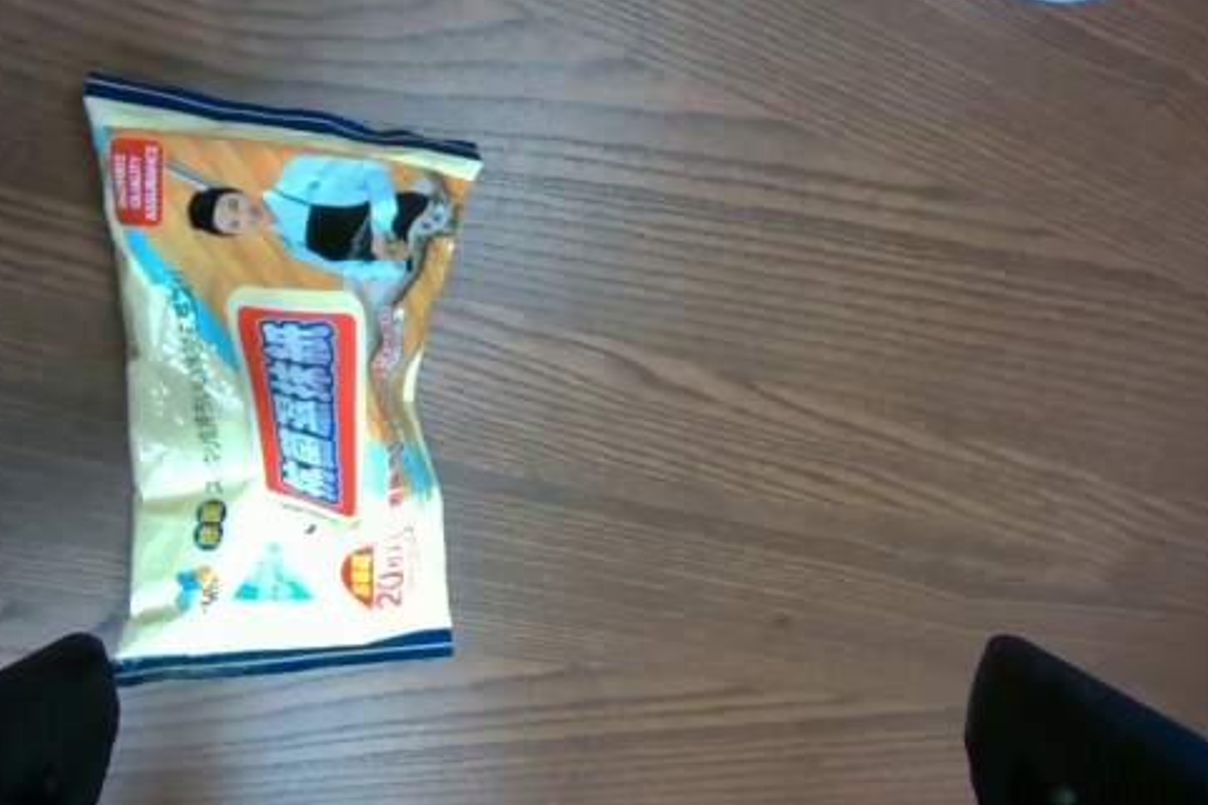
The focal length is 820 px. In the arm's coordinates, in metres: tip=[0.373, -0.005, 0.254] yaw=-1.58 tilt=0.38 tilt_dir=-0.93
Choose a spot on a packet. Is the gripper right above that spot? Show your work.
Packet: pixel (281, 211)
Where the gripper would land: (345, 359)
Error right in the image ≈ -0.018 m
Error up in the image ≈ 0.051 m
Image right, in the arm's axes = (cos(yaw), sin(yaw)) = (cos(-1.58), sin(-1.58)) = (-0.009, -1.000)
Image up, in the arm's axes = (-sin(yaw), cos(yaw)) = (1.000, -0.009)
Move = error right × image right + error up × image up = -0.018 × (-0.009, -1.000) + 0.051 × (1.000, -0.009) = (0.051, 0.018) m
Goal = tip + move = (0.373, -0.005) + (0.051, 0.018) = (0.424, 0.013) m
Length of the move = √(0.051² + 0.018²) = 0.054 m
Lined up (within 0.02 m)? 0.054 ≥ 0.02, so no
